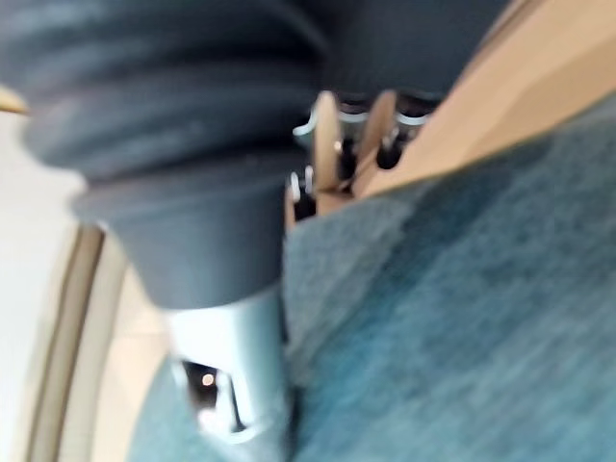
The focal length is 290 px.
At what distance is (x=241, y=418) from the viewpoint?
0.079m

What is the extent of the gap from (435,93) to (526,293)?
0.064m

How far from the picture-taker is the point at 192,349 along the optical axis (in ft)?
0.226

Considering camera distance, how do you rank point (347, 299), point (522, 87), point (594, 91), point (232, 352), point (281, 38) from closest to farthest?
point (281, 38)
point (232, 352)
point (347, 299)
point (594, 91)
point (522, 87)

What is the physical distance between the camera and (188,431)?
0.108 meters

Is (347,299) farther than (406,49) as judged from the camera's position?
Yes

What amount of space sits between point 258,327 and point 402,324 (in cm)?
4.0

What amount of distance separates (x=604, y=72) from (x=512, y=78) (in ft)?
0.136

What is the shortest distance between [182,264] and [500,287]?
7.5cm

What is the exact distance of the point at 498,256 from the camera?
0.075 meters

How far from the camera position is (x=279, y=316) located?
8.1cm

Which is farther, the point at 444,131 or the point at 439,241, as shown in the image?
the point at 444,131

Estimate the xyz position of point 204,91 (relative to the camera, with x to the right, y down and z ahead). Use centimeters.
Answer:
(-1.6, -2.5, 4.8)

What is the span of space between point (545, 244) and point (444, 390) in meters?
0.044

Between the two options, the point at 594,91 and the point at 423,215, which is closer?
the point at 423,215

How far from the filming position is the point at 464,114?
0.186 metres

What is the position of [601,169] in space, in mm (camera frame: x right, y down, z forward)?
(81, -19, 75)

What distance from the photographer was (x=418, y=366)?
72mm

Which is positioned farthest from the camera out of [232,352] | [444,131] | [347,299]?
[444,131]

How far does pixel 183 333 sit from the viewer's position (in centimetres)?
6.7

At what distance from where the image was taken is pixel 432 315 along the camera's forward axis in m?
0.076

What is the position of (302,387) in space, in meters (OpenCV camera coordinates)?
(0.001, 0.046, 0.091)

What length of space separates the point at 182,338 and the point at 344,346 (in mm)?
49
